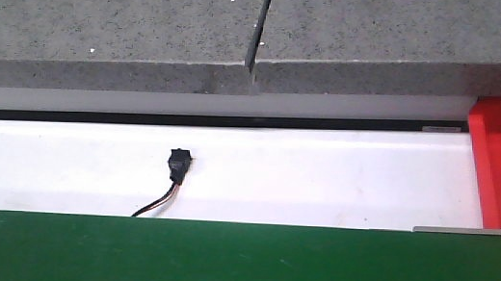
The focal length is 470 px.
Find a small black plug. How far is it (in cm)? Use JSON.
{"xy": [179, 160], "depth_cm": 50.6}
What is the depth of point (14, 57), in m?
0.51
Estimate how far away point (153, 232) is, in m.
0.38
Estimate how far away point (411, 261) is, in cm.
34.2
